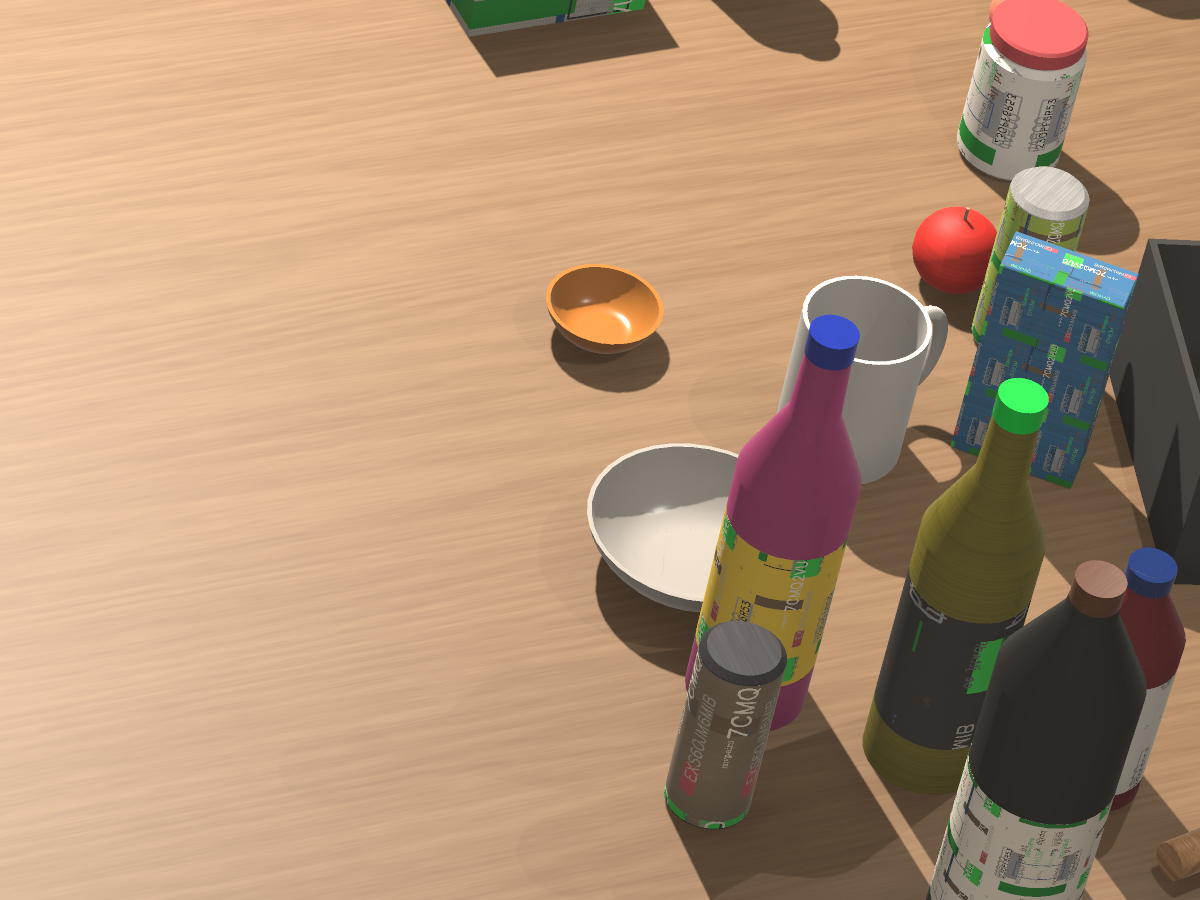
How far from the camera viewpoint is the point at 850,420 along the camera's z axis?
3.600 metres

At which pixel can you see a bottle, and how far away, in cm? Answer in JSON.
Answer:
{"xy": [960, 604], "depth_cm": 333.8}

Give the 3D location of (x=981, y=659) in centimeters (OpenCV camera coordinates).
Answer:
(22.9, 12.6, 337.0)

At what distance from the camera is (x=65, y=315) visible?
364.0 cm

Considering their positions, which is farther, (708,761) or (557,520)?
(557,520)

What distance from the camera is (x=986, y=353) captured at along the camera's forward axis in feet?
11.886

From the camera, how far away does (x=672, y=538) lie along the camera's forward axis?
3572mm

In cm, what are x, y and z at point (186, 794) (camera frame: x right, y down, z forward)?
(-24.7, 20.6, 335.0)

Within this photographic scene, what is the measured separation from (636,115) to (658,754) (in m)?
0.609

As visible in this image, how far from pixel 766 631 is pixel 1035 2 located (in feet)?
2.269

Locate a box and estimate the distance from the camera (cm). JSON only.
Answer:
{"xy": [1049, 344], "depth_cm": 360.1}

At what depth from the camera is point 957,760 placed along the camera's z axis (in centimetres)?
343.1

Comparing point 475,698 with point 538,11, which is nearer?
point 475,698

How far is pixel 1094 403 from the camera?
11.872 ft

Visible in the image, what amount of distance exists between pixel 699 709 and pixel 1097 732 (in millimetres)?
272

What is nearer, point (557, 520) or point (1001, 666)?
point (1001, 666)

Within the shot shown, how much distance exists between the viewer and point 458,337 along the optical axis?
3.685m

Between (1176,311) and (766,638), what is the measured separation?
0.524 metres

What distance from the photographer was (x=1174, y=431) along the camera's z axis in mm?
3610
